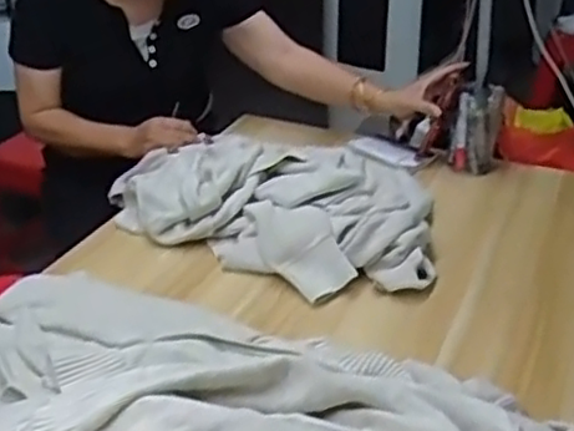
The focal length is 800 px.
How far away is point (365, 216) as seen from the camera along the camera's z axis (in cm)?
114.7

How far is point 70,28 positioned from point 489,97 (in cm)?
76.8

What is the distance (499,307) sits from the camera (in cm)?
114.5

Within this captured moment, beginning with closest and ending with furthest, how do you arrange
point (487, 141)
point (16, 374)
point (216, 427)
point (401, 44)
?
point (216, 427) < point (16, 374) < point (487, 141) < point (401, 44)

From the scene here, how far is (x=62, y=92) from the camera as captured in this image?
151.1cm

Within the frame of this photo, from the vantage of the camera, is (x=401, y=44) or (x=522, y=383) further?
(x=401, y=44)

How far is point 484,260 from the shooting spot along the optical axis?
1214mm

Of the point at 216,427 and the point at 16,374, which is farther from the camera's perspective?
the point at 16,374

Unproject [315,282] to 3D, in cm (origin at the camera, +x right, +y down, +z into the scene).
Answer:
(3.9, 9.1, 109.3)

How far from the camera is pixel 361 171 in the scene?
1.329 meters

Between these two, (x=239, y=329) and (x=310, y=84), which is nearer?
(x=239, y=329)

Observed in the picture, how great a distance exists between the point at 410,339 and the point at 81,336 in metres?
0.429

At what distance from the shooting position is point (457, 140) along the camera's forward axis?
1.429m

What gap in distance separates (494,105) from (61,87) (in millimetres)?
794

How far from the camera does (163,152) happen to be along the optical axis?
1.396 metres

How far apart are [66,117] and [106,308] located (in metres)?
0.582

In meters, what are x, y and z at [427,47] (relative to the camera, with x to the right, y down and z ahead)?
(0.454, -0.541, 2.582)

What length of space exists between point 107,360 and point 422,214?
57.5 centimetres

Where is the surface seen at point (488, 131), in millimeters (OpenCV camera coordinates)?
(353, -147, 1401)

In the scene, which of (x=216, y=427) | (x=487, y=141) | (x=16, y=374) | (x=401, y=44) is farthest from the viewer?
(x=401, y=44)

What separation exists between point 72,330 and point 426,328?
46.6 centimetres

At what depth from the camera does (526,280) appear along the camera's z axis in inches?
46.84

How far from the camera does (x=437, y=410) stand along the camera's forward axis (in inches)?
27.62
